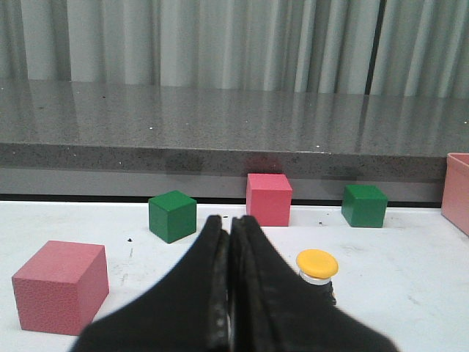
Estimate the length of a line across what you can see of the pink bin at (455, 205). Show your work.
True size ~ 11.0 cm
Edges: (455, 153), (455, 224)
Size in pixels = 224 - 153 = 71 px
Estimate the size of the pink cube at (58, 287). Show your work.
True size ~ 8.9 cm
Edges: (12, 283), (107, 292)
Size in pixels = sqrt((107 - 12)**2 + (292 - 283)**2) = 95 px
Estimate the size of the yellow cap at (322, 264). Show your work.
True size ~ 3.6 cm
Edges: (297, 264), (337, 264)
Size in pixels = 337 - 297 = 40 px
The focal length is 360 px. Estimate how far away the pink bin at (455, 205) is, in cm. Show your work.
Distance = focal length * true size / size in pixels = 360 * 11.0 / 71 = 55.8 cm
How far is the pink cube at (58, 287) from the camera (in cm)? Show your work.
Distance = focal length * true size / size in pixels = 360 * 8.9 / 95 = 33.7 cm
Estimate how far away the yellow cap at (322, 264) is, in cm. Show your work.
Distance = focal length * true size / size in pixels = 360 * 3.6 / 40 = 32.4 cm
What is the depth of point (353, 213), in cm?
53.4
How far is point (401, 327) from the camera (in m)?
0.359
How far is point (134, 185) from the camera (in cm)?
57.8
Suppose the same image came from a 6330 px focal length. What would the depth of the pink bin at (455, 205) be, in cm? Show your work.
Distance = focal length * true size / size in pixels = 6330 * 11.0 / 71 = 980.7 cm
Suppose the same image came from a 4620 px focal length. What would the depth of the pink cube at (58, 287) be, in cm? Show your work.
Distance = focal length * true size / size in pixels = 4620 * 8.9 / 95 = 432.8 cm
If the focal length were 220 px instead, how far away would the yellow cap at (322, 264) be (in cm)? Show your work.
Distance = focal length * true size / size in pixels = 220 * 3.6 / 40 = 19.8 cm
